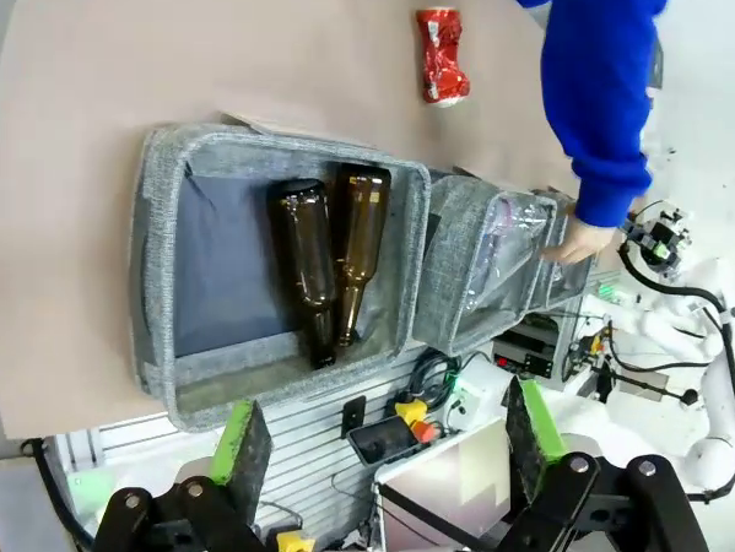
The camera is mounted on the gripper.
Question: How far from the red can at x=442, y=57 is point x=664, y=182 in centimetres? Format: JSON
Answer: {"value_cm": 338.5}

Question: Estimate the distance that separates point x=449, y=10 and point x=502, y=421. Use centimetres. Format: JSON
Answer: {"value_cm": 114.8}

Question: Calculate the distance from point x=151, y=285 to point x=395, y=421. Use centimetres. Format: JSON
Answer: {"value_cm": 64.2}

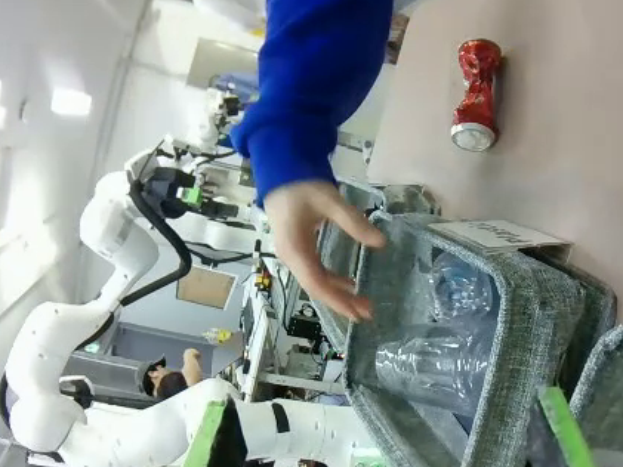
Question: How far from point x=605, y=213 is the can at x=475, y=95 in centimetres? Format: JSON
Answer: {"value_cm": 24.6}

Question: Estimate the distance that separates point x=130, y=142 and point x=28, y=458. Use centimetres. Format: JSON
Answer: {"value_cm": 328.0}

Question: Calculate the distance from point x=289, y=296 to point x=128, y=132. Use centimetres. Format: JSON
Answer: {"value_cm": 367.9}

